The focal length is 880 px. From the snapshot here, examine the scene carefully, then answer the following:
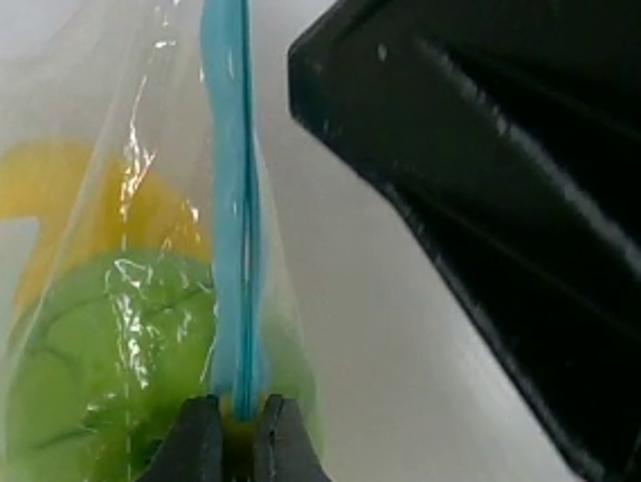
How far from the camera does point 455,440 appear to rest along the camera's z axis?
29.2 cm

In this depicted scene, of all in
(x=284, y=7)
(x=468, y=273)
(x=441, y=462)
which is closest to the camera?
(x=468, y=273)

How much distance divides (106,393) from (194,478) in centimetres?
4.7

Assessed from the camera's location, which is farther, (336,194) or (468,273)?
(336,194)

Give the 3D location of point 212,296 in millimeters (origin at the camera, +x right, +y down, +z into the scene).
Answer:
(-19, 10, 153)

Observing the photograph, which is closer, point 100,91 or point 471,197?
point 471,197

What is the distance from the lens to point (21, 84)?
0.302 metres

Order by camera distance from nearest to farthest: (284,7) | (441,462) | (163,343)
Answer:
(163,343) < (441,462) < (284,7)

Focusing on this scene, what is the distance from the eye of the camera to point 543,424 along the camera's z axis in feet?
0.297

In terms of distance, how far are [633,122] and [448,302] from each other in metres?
0.217

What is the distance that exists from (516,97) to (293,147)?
8.38 inches

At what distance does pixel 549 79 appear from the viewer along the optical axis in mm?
90

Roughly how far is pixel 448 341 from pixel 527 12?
0.216 meters

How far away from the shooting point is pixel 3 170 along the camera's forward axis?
0.969 ft

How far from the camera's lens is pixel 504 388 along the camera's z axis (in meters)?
0.295

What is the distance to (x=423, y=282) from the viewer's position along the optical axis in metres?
0.300

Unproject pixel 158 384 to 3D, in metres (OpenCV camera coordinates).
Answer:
(-0.028, 0.024, 0.147)

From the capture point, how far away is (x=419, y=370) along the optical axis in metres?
0.295

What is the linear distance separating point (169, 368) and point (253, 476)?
4.6cm

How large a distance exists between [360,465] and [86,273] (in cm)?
16.1

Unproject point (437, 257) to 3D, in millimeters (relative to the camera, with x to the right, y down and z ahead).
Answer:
(14, 2, 110)

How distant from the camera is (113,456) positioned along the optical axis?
145mm

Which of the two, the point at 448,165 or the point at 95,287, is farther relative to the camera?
the point at 95,287
